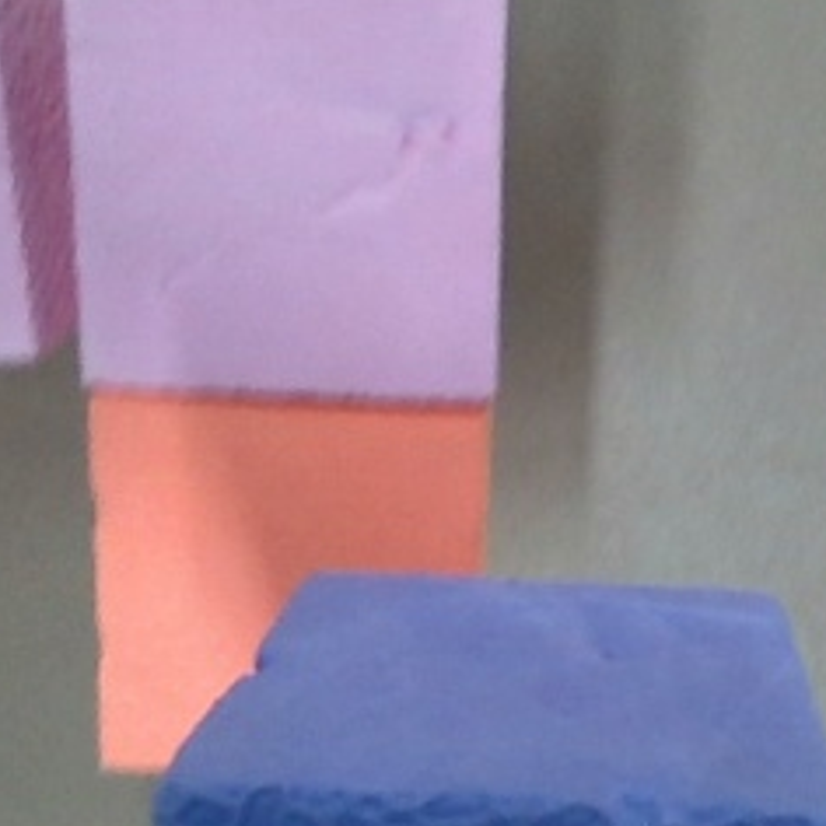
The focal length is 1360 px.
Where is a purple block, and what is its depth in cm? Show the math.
Position in the image: (285, 106)
Edge pixels: (76, 161), (500, 172)
Apparent size = √((500 − 76)² + (172 − 161)²) = 424 px
Actual size ≈ 5.9 cm
Depth = focal length × actual size / apparent size = 1360 × 5.9 / 424 = 18.9 cm
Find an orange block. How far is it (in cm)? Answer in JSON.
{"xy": [229, 498], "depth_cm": 20.3}
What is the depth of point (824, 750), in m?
0.123
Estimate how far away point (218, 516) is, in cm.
20.4
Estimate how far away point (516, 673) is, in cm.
13.9
